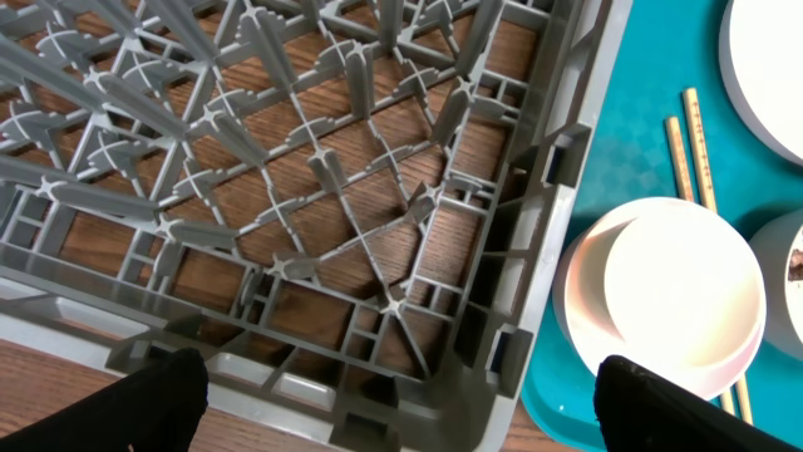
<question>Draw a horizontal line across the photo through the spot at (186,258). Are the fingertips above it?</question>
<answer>no</answer>
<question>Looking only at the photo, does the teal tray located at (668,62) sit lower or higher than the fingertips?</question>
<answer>higher</answer>
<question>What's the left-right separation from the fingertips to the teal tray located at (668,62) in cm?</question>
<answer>19.2 centimeters right</answer>
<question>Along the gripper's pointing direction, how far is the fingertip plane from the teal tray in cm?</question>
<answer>24.4 centimeters</answer>
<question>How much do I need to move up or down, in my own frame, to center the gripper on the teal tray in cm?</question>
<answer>5.1 centimeters up</answer>
